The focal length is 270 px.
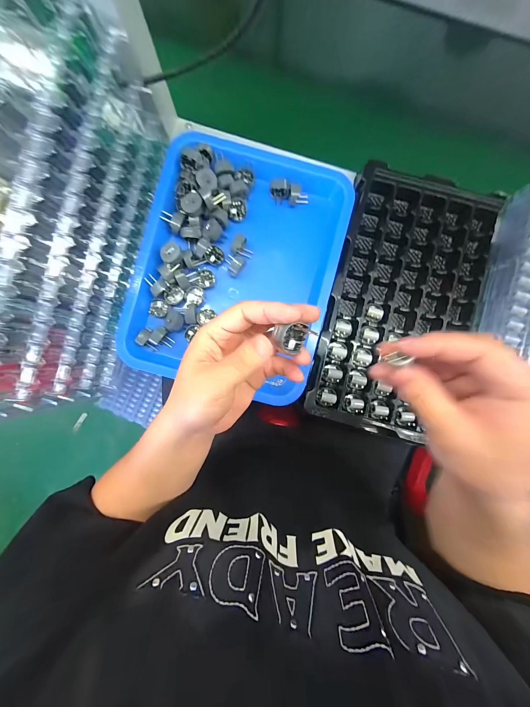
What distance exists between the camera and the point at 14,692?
0.143 m

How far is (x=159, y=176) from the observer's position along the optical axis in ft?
1.199

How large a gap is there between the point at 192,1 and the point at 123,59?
1.064 m

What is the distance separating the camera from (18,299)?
222 mm

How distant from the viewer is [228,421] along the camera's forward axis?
262mm

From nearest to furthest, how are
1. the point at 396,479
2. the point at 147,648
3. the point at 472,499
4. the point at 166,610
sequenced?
the point at 147,648
the point at 166,610
the point at 472,499
the point at 396,479

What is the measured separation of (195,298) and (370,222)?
0.922 feet

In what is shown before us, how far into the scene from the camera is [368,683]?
0.174m

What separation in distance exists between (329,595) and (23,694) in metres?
0.203

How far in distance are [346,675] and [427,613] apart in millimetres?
93

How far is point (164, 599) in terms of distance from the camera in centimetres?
19.0

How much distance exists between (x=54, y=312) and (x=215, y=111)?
1.283 m

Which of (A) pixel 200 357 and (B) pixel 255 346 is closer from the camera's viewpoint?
(B) pixel 255 346

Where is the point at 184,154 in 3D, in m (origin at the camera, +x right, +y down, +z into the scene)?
(-0.105, -0.259, 0.347)

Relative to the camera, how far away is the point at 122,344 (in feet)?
1.182

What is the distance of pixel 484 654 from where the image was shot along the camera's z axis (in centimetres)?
21.1

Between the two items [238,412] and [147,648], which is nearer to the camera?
[147,648]

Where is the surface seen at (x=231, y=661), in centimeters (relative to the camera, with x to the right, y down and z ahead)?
(-2.1, 19.7, 17.1)

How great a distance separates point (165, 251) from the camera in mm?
355

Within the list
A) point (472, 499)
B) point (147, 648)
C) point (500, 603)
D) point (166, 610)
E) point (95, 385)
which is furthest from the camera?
point (95, 385)

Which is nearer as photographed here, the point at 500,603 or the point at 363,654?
the point at 363,654

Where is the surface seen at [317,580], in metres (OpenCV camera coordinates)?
(0.047, 0.203, 0.239)

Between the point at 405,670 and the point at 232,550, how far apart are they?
141 millimetres
